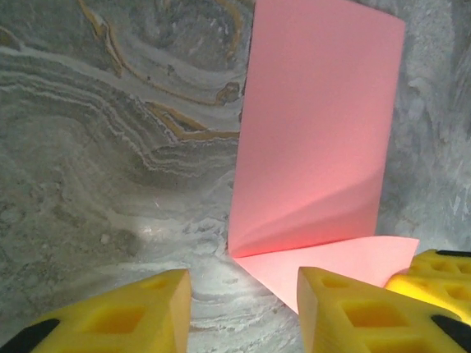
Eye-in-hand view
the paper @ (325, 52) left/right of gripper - Right
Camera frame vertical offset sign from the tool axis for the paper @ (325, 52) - Up
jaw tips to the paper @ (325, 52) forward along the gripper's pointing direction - 6.8 cm
